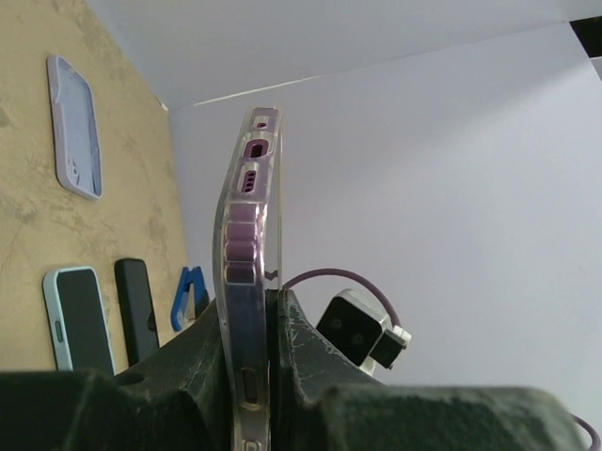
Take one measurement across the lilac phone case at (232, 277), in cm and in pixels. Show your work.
Real size: about 1.1 cm
Edge pixels: (214, 277), (265, 279)
Apparent size = sqrt((265 - 214)^2 + (279 - 277)^2) = 51 px
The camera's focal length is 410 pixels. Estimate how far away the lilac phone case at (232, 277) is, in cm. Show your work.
Depth = focal length * real size / apparent size = 410 * 1.1 / 51 = 8.8 cm
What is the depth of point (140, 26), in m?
0.650
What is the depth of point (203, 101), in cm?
89.8
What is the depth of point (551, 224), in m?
0.777
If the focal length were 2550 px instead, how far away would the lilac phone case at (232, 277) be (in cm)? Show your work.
Depth = focal length * real size / apparent size = 2550 * 1.1 / 51 = 55.0 cm
